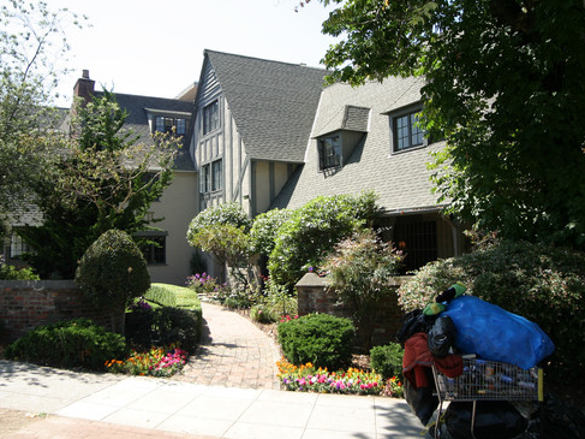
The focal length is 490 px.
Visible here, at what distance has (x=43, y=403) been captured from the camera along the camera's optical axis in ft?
19.1

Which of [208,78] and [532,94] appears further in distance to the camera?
[208,78]

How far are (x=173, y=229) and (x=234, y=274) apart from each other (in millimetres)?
6991

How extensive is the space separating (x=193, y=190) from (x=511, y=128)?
58.7 ft

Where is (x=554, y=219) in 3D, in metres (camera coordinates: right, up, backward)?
(3.82, 0.01, -7.44)

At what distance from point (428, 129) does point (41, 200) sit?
26.3 ft

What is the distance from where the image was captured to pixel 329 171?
56.1 ft

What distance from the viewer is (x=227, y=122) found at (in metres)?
20.6

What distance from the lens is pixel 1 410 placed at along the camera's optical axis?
18.1ft

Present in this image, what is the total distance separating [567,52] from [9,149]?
962 centimetres

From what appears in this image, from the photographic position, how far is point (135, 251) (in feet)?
28.5

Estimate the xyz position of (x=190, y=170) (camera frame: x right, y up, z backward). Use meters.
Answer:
(-5.01, 2.41, -23.54)

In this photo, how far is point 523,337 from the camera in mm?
4437

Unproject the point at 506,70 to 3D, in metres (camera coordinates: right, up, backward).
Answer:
(3.36, 2.35, -7.91)

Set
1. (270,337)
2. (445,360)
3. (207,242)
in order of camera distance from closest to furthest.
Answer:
(445,360) → (270,337) → (207,242)

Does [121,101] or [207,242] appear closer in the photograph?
[207,242]

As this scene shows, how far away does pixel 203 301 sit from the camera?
18.1 metres

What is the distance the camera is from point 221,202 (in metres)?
21.1

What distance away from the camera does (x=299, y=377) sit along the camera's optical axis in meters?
7.06

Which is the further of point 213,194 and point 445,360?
point 213,194

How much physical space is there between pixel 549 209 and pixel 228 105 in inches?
592

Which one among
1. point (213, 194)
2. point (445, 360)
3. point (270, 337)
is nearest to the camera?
point (445, 360)

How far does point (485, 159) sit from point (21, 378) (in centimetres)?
767
